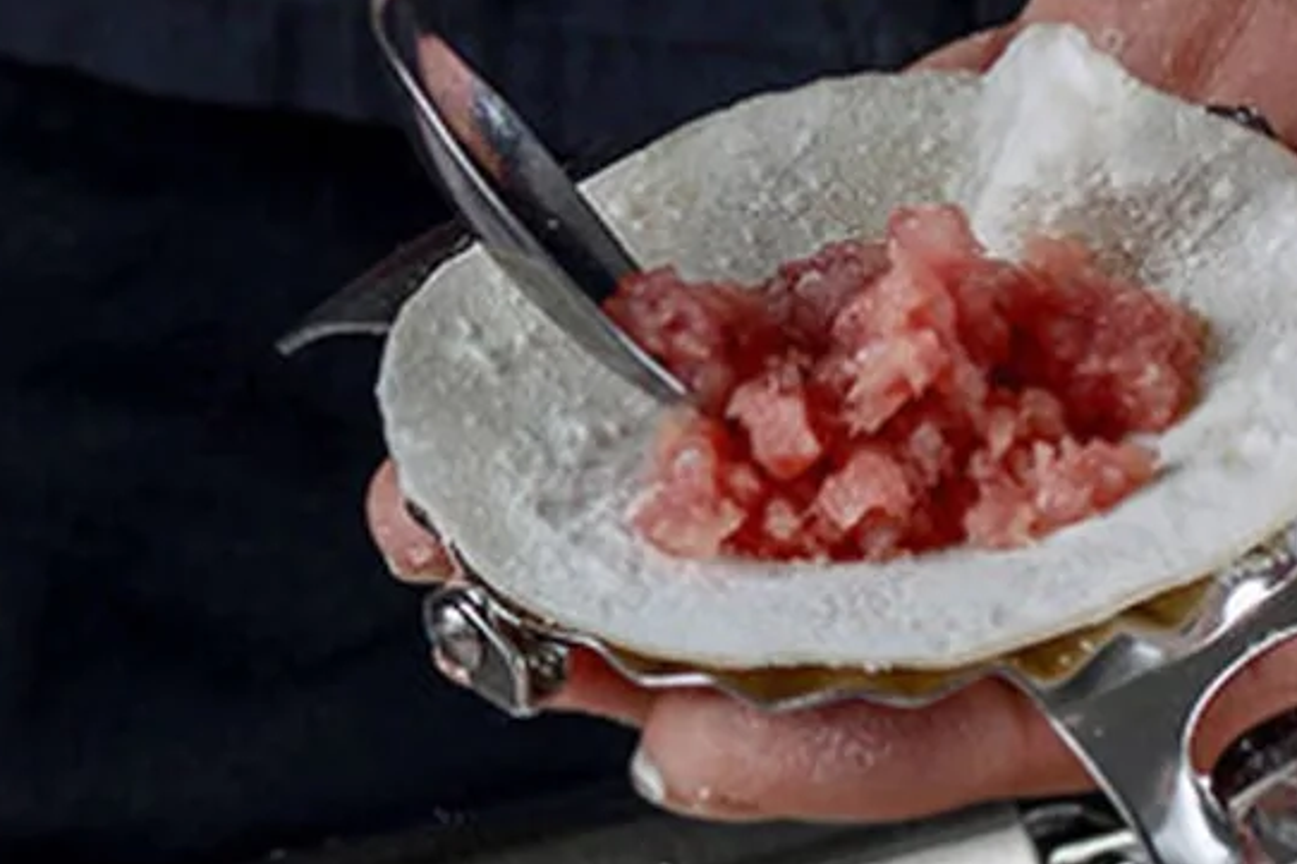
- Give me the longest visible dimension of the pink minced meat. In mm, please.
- 48 millimeters.
